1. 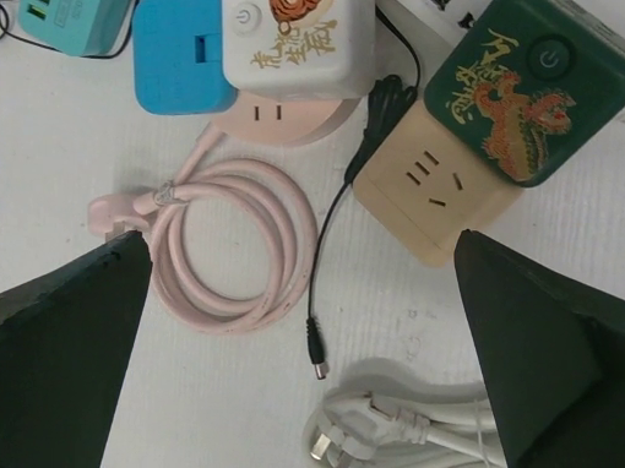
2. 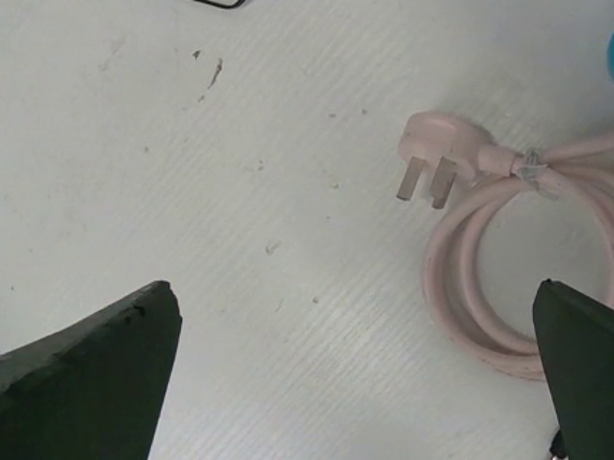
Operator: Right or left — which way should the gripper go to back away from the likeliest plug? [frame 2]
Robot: left
